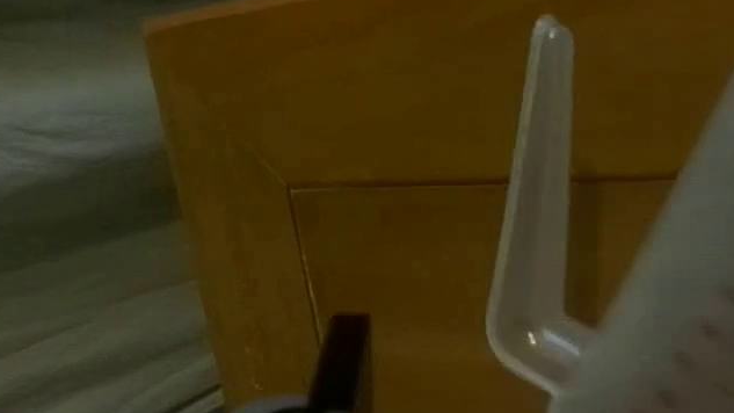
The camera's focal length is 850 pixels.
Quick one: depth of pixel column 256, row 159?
I'd say 41 cm.
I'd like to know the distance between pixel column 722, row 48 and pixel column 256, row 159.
roughly 22 cm
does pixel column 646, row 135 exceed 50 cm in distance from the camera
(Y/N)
N.
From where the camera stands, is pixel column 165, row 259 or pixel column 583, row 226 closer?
Pixel column 583, row 226 is closer to the camera.
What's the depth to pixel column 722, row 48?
Maybe 27 cm.
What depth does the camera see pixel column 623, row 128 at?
I'd estimate 30 cm.
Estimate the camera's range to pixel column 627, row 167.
I'd say 30 cm.
